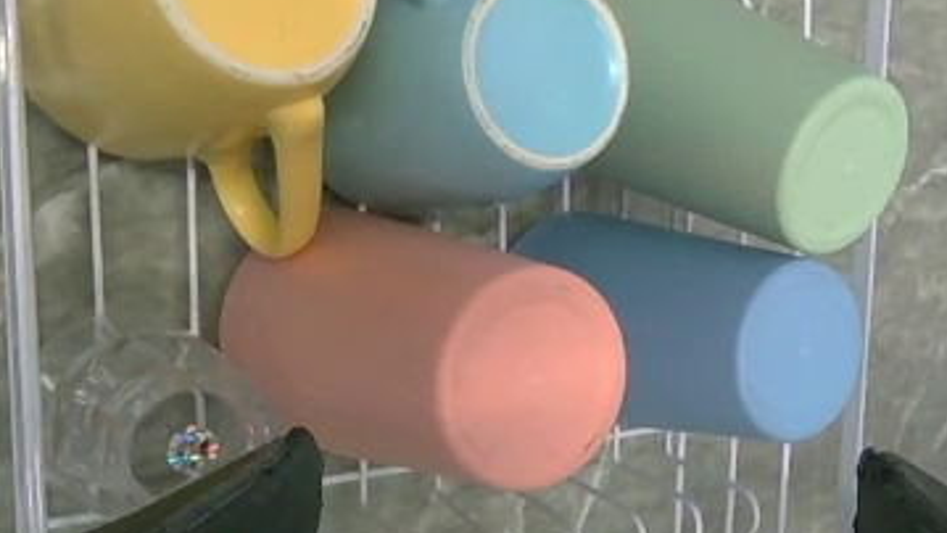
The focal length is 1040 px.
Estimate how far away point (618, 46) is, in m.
0.308
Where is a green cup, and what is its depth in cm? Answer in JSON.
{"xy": [755, 127], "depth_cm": 31.8}
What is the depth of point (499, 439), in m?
0.267
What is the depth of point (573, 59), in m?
0.299
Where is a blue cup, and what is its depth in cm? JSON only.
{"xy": [745, 339], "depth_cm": 32.1}
